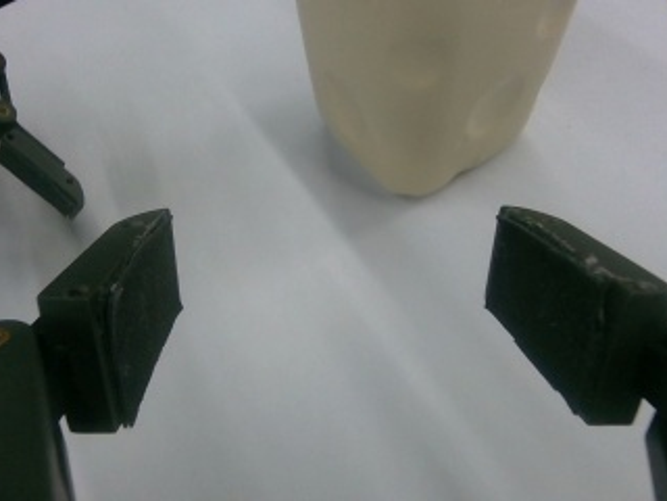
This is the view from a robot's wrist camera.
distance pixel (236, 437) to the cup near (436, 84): 14.8 centimetres
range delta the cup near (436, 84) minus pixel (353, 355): -3.5 centimetres
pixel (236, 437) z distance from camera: 17.5 centimetres
